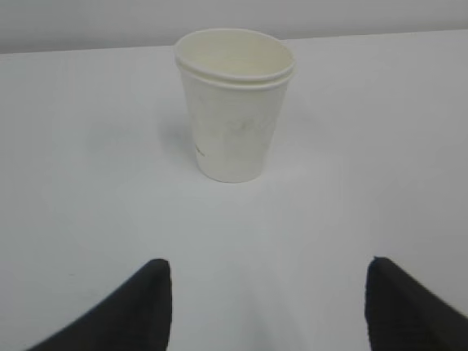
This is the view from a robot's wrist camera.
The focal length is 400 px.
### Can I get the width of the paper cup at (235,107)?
It measures about 6.4 cm.

